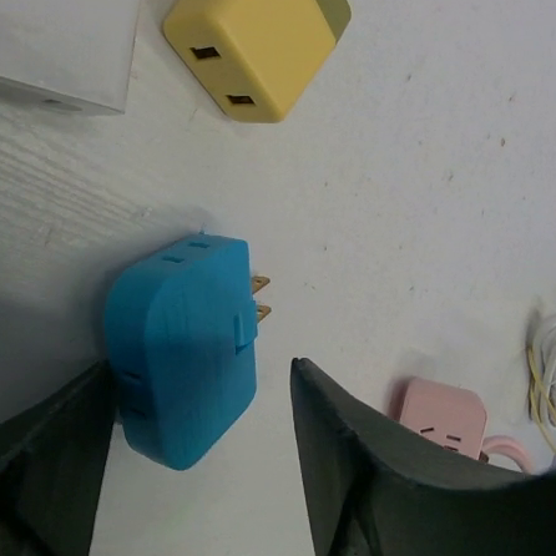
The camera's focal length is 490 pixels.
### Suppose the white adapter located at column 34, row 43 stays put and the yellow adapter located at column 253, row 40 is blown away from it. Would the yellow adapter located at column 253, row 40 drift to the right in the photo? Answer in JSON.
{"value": "yes"}

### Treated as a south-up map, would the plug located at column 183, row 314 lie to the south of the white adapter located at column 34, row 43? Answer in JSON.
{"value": "no"}

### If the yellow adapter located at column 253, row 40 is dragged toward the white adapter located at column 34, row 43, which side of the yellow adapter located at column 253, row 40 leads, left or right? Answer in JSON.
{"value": "left"}

